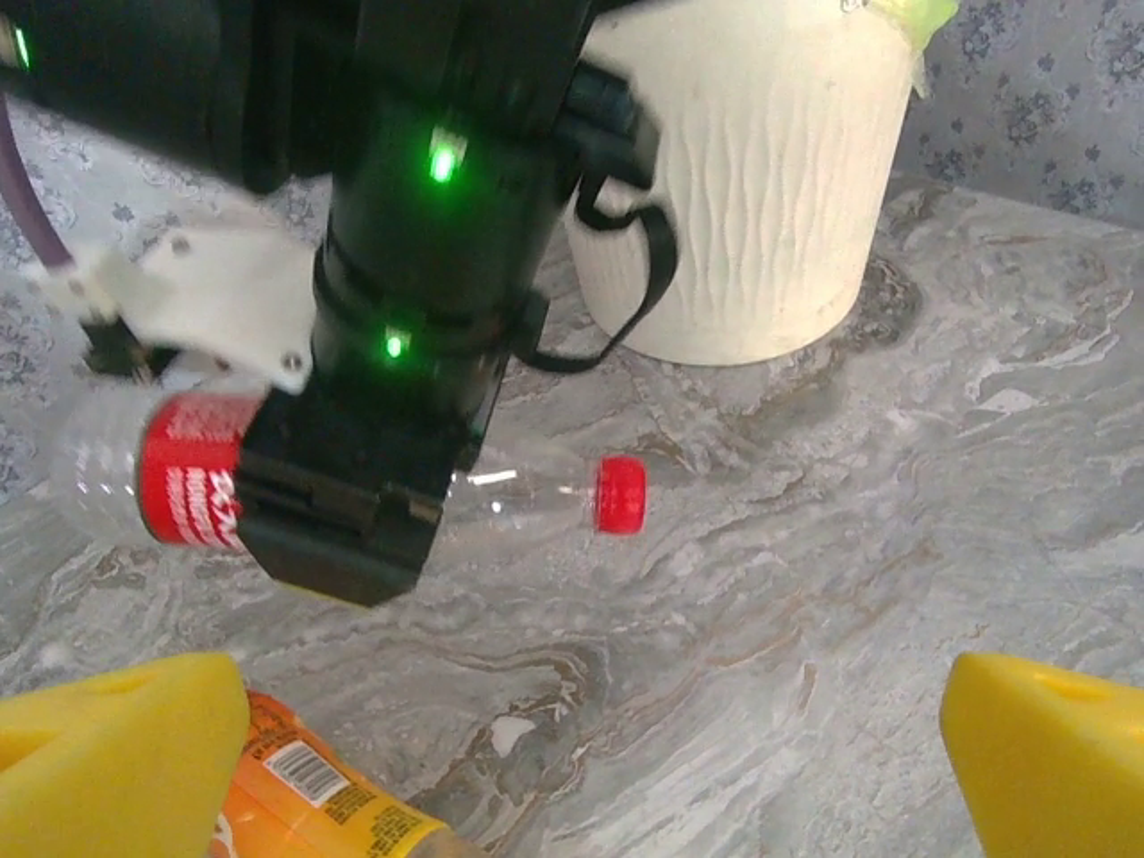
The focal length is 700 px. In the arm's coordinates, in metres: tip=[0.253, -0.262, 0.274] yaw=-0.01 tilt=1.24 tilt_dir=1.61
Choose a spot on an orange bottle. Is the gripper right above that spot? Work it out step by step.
Orange bottle: at (306, 789)
Where the gripper would land: below the image
Gap right in the image ≈ -0.146 m
Gap up in the image ≈ 0.058 m
Image right, in the arm's axes = (cos(yaw), sin(yaw)) = (cos(-0.01), sin(-0.01)) = (1.000, -0.010)
Image up, in the arm's axes = (-sin(yaw), cos(yaw)) = (0.010, 1.000)
Move = gap right · image right + gap up · image up = -0.146 · (1.000, -0.010) + 0.058 · (0.010, 1.000) = (-0.145, 0.059) m
Target = tip + move = (0.253, -0.262) + (-0.145, 0.059) = (0.108, -0.203) m
Length of the move = √((-0.145)² + 0.059²) = 0.157 m
Lined up (within 0.02 m)? 0.157 ≥ 0.02, so no
